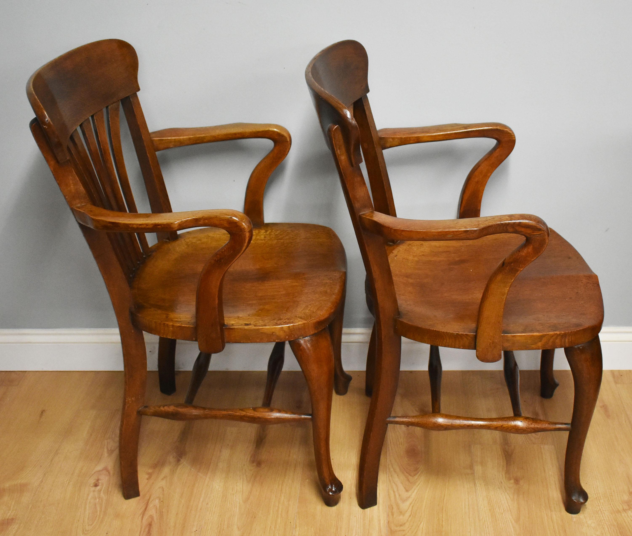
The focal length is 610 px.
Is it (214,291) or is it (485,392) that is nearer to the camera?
(214,291)

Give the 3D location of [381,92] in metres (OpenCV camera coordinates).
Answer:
(0.16, -0.43, 1.48)

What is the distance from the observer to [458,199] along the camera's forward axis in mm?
1592

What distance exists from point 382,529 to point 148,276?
75 centimetres

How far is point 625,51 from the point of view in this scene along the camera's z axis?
141 centimetres

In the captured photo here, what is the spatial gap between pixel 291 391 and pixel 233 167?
0.65 m

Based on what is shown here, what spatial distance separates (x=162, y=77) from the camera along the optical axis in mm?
1496

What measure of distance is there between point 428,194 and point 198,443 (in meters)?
0.88

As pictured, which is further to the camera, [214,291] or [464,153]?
[464,153]

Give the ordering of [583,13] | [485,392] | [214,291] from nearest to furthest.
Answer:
[214,291] → [583,13] → [485,392]

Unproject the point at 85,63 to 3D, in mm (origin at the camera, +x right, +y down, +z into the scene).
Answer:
(-464, -412, 1228)

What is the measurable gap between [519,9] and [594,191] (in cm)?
50

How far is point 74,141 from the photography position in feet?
4.00

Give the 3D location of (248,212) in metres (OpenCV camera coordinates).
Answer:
(-0.17, -0.14, 1.51)

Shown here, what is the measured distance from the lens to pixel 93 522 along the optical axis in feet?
4.43

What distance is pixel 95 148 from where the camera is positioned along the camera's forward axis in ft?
4.17

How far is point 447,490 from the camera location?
55.3 inches

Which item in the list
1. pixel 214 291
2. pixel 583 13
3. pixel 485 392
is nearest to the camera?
pixel 214 291

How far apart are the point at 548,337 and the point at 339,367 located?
0.69 meters

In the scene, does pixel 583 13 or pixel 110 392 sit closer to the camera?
pixel 583 13

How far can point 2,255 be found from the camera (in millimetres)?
1748

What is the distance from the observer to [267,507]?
4.51 feet

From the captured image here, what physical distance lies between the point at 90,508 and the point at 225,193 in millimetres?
828
